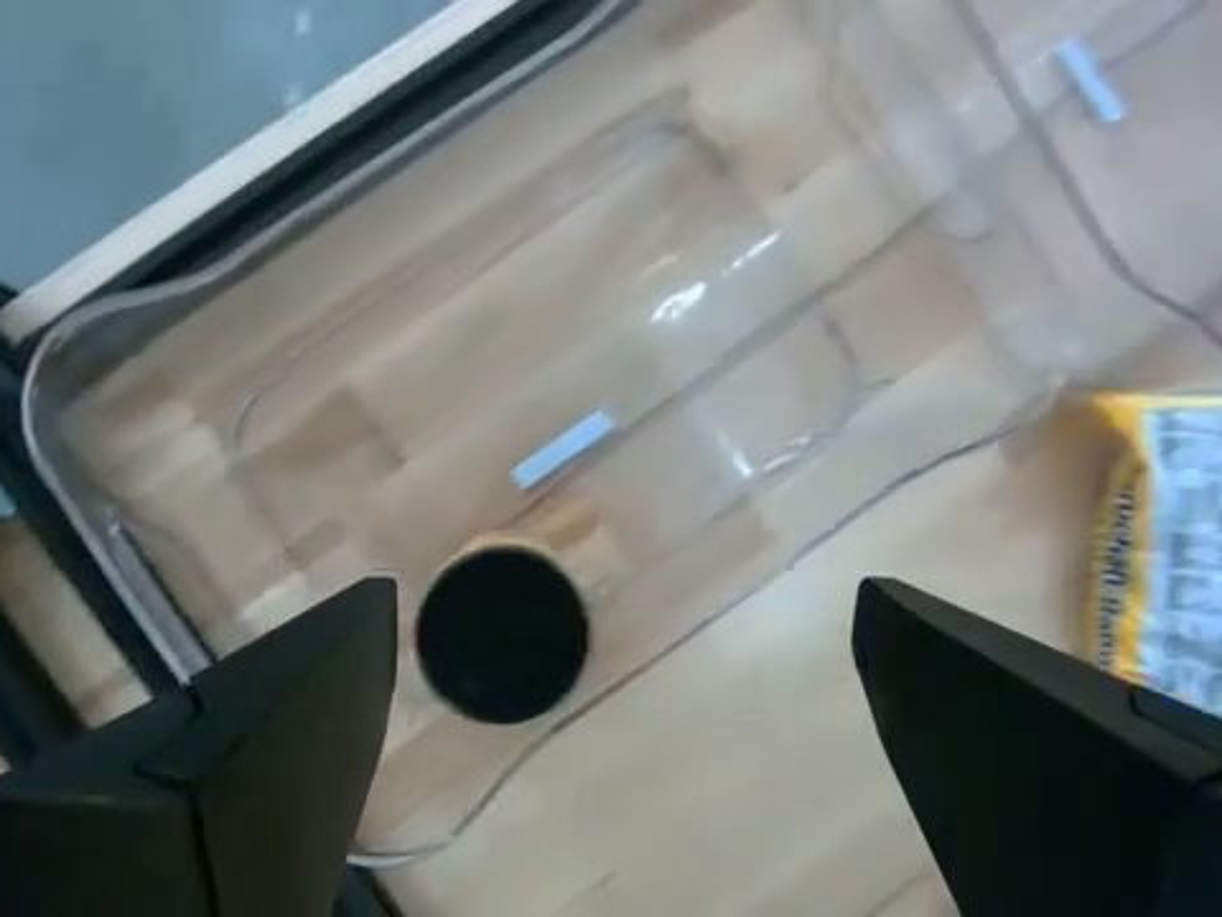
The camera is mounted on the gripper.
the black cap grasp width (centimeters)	4.6
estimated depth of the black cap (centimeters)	21.1
